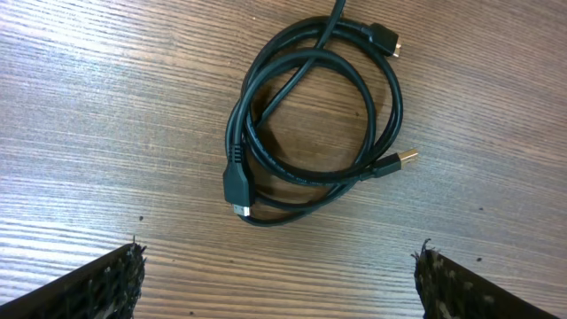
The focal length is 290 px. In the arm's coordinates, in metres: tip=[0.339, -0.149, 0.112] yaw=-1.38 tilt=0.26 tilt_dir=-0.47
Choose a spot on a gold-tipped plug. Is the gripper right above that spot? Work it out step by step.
Gold-tipped plug: at (404, 159)
Where the gripper would land: (255, 164)
Offset right in the image ≈ 0.097 m
Offset up in the image ≈ 0.010 m
Image right, in the arm's axes = (cos(yaw), sin(yaw)) = (cos(-1.38), sin(-1.38)) = (0.190, -0.982)
Image up, in the arm's axes = (-sin(yaw), cos(yaw)) = (0.982, 0.190)
Move = offset right × image right + offset up × image up = 0.097 × (0.190, -0.982) + 0.010 × (0.982, 0.190) = (0.028, -0.093) m
New position = tip + move = (0.339, -0.149) + (0.028, -0.093) = (0.367, -0.242) m
Distance to move = √(0.028² + (-0.093)²) = 0.097 m
Lined up (within 0.02 m)? 0.097 ≥ 0.02, so no
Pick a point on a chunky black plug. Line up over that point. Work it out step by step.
Chunky black plug: at (237, 185)
Where the gripper would land: (255, 164)
Offset right in the image ≈ -0.013 m
Offset up in the image ≈ -0.007 m
Image right, in the arm's axes = (cos(yaw), sin(yaw)) = (cos(-1.38), sin(-1.38)) = (0.190, -0.982)
Image up, in the arm's axes = (-sin(yaw), cos(yaw)) = (0.982, 0.190)
Move = offset right × image right + offset up × image up = -0.013 × (0.190, -0.982) + (-0.007) × (0.982, 0.190) = (-0.009, 0.011) m
New position = tip + move = (0.339, -0.149) + (-0.009, 0.011) = (0.330, -0.138) m
Distance to move = √((-0.009)² + 0.011²) = 0.014 m
Lined up before the move (within 0.02 m)? 0.014 < 0.02, so yes
